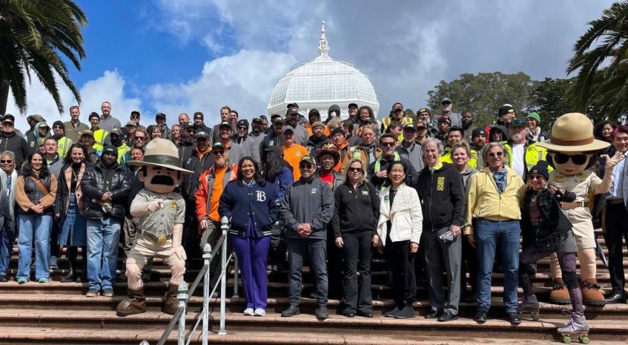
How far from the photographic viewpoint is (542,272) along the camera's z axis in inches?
287

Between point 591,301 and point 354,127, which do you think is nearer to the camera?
point 591,301

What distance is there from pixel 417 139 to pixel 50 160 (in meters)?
6.37

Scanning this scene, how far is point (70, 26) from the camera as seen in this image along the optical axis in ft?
42.4

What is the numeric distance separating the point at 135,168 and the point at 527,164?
21.0 feet

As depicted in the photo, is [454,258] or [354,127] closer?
[454,258]

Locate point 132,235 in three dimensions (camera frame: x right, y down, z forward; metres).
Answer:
(-2.54, 0.88, 6.92)

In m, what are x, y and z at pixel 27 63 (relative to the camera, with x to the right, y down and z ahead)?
(-7.67, -2.94, 13.23)

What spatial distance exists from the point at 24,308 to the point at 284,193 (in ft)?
12.6

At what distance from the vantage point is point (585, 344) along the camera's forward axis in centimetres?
562

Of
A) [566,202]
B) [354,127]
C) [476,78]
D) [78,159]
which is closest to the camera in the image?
[566,202]

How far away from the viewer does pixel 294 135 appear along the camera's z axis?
9.71m

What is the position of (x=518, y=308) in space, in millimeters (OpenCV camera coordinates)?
(2515, 1678, 6078)

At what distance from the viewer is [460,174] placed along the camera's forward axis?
6555mm

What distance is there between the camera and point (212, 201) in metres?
6.87

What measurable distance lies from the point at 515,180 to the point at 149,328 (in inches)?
192

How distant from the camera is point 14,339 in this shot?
19.4 ft

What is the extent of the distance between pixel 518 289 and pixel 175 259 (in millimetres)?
4674

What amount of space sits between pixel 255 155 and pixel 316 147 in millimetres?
1221

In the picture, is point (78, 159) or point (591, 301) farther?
point (78, 159)

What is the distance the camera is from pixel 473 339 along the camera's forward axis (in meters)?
5.80

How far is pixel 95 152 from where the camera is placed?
27.1 feet

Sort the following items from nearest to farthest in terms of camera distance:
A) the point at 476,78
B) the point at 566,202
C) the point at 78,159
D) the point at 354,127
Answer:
1. the point at 566,202
2. the point at 78,159
3. the point at 354,127
4. the point at 476,78
